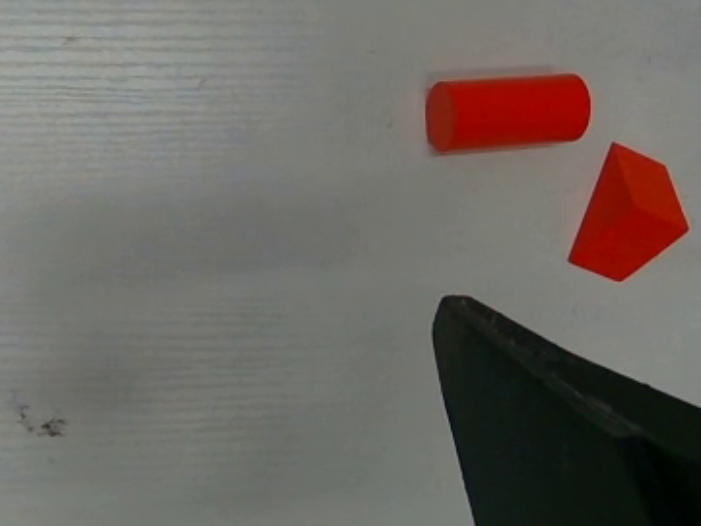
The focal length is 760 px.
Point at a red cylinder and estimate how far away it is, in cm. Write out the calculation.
Position in the image: (525, 109)
Endpoints: (428, 118), (589, 105)
Span in the image = √((589 - 428)² + (118 - 105)²) = 162 px
Actual span ≈ 5.3 cm
Distance = focal length × actual span / span in the image = 760 × 5.3 / 162 = 24.9 cm
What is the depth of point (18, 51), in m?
0.245
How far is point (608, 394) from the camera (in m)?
0.092
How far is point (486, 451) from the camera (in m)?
0.121
